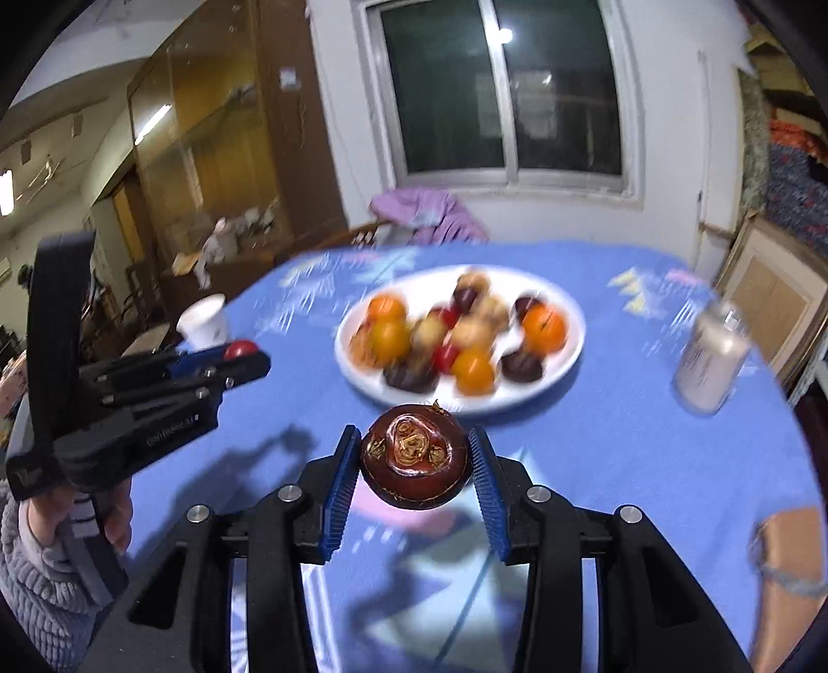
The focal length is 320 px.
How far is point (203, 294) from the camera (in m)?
1.294
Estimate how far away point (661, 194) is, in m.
0.906
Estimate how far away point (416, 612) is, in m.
0.144
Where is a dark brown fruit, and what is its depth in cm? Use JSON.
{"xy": [415, 456], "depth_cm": 10.7}
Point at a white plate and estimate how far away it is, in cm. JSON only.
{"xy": [427, 288], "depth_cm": 42.0}
